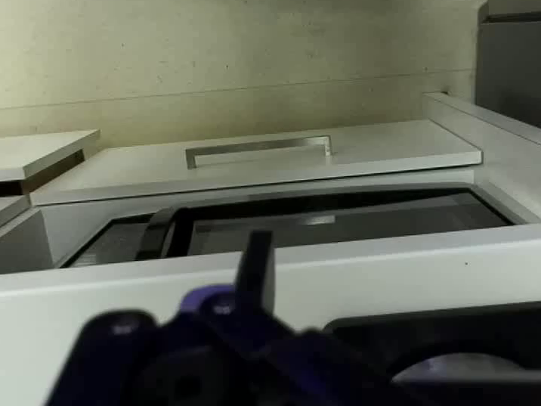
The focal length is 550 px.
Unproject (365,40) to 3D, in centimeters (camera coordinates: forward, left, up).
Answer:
(117.8, -20.6, 35.2)

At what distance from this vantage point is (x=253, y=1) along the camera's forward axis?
115.6 cm

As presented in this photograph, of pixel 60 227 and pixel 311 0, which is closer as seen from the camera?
pixel 60 227

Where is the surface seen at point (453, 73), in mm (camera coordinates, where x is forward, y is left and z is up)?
(1193, -407, 287)

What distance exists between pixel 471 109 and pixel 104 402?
0.95 meters

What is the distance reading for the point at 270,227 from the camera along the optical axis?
0.76 meters

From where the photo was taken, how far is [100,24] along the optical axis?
117.6 centimetres

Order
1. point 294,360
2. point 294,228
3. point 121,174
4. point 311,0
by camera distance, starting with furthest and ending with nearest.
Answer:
1. point 311,0
2. point 121,174
3. point 294,228
4. point 294,360

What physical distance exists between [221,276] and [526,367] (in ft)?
0.82

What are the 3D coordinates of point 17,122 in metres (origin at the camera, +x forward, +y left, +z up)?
(1.249, 0.543, 0.174)

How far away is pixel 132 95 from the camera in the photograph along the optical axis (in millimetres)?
1226

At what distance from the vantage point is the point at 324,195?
0.81 m

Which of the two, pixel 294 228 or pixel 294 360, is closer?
pixel 294 360

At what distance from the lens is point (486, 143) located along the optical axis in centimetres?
80.0

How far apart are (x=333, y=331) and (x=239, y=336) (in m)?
0.33

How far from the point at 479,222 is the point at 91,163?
0.73 meters

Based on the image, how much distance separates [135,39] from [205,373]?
1.17 metres

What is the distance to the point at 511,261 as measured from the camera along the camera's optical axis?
0.42m

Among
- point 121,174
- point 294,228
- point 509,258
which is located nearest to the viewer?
point 509,258

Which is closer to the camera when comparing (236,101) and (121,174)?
(121,174)

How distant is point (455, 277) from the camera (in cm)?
42.3

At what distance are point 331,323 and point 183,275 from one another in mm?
119

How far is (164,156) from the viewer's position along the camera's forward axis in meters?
1.06
